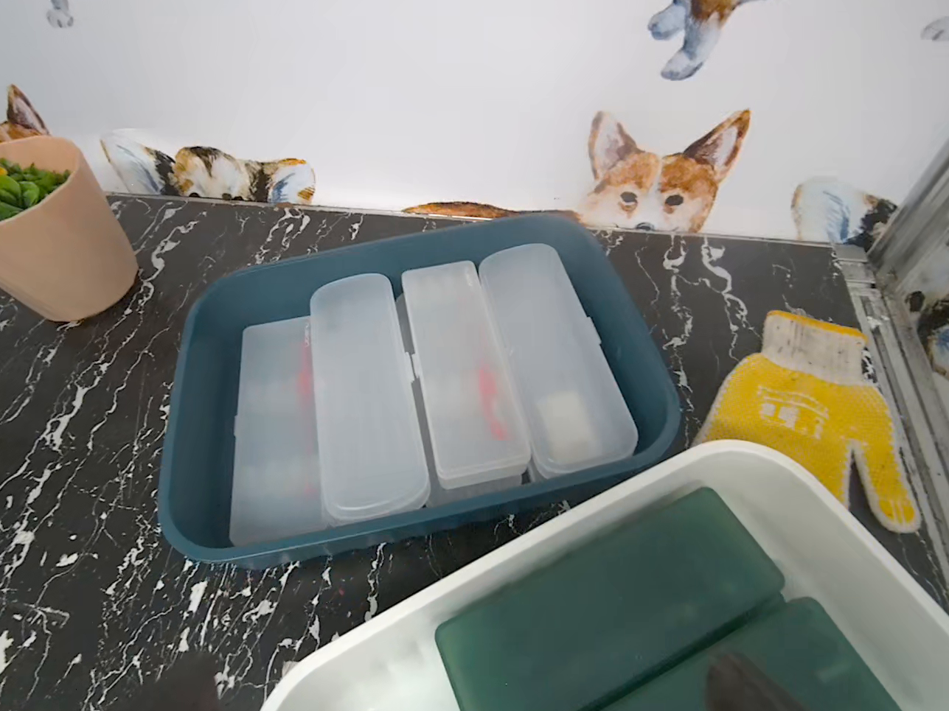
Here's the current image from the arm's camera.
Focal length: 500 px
How far ahead, along the approach direction, is the blue bin at (265, 293) from the gripper fingers?
A. 0.088 metres
B. 0.182 metres
C. 0.377 metres
D. 0.780 metres
C.
Looking down from my wrist, is the blue bin at (265, 293) off to my left?
A. No
B. Yes
B.
